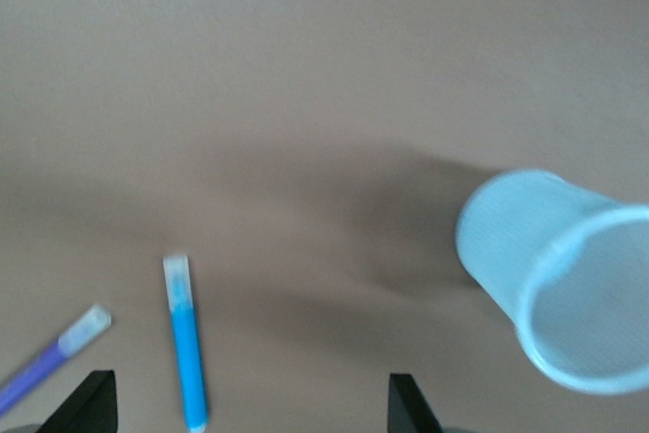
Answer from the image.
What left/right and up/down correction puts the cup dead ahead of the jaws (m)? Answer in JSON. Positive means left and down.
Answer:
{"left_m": -0.187, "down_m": -0.017}
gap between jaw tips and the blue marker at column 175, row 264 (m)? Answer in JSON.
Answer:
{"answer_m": 0.148}
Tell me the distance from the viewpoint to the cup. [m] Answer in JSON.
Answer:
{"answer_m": 0.285}
